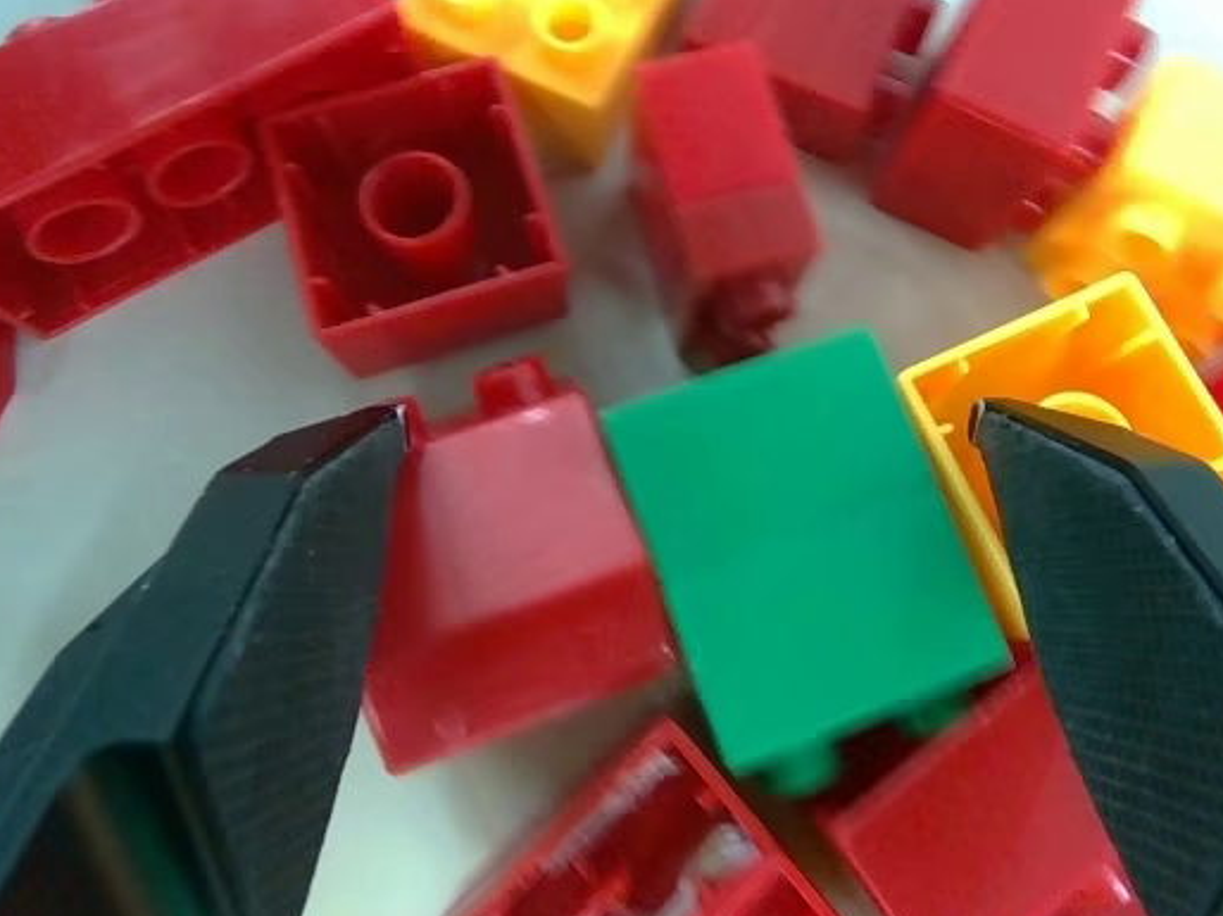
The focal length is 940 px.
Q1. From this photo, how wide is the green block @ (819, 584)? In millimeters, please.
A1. 31 millimeters

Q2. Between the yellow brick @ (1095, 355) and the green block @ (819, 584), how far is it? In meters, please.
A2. 0.048 meters

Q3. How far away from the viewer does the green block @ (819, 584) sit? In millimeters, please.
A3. 96 millimeters

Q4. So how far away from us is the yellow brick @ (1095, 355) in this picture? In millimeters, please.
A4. 114 millimeters

